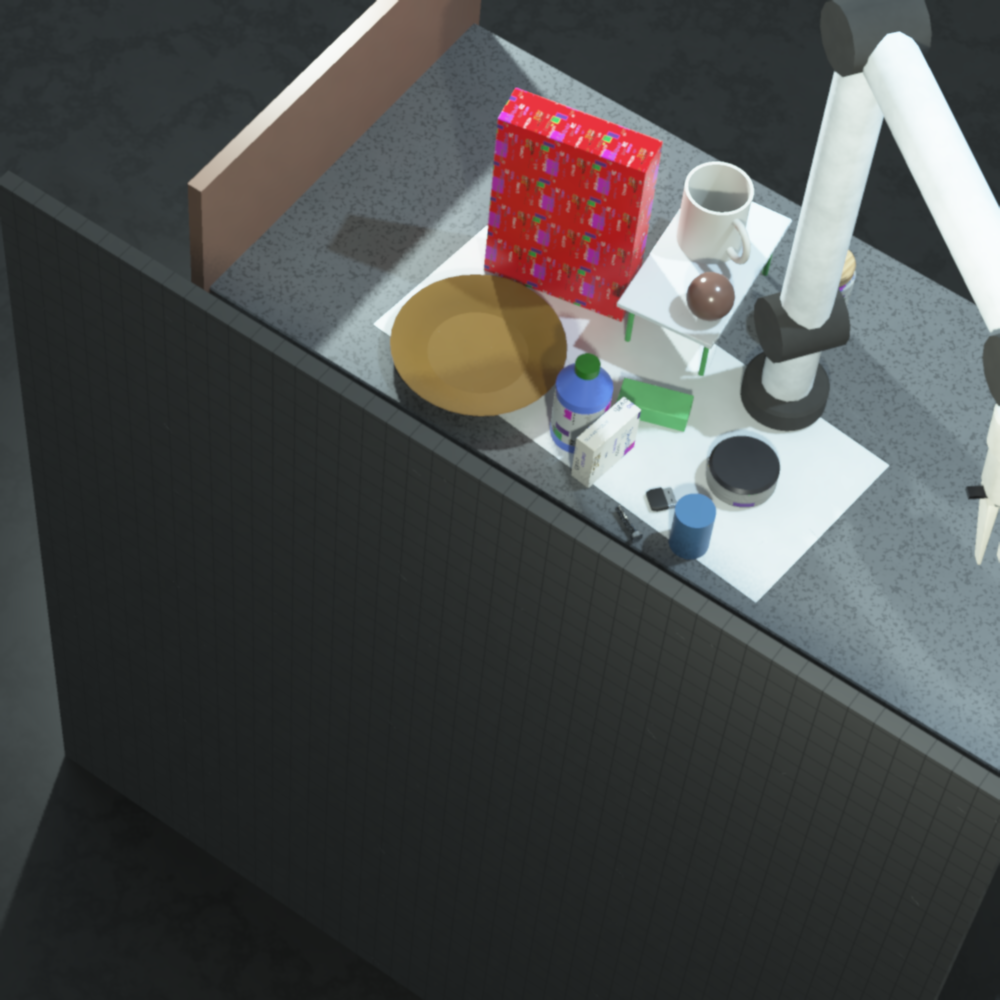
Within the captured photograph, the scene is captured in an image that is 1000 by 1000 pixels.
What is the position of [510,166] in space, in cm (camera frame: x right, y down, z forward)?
(1.2, -39.2, 340.0)

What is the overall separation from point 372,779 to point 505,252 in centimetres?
66.0

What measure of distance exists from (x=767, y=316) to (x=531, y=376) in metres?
0.307

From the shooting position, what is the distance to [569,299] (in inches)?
139.74

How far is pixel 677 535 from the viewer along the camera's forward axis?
10.916ft

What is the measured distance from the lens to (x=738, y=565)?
335.4cm

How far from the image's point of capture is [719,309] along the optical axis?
3401 millimetres

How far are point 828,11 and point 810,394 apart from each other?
0.626 m

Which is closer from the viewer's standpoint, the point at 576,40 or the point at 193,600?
the point at 193,600

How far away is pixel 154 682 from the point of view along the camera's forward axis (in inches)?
143.07

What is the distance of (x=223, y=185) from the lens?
3414 mm

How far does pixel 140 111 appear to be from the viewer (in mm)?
4659

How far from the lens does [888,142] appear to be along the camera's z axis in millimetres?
4727

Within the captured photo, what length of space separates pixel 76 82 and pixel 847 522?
6.002 ft

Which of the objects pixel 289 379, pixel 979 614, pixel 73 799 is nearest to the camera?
pixel 289 379

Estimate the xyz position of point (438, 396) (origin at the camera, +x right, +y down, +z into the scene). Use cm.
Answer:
(-7.3, -12.3, 344.2)

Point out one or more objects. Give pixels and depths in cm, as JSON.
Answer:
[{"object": "mug", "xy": [715, 214], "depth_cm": 341.1}, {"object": "plate", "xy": [478, 344], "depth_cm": 350.5}]

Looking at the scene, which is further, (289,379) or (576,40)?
(576,40)
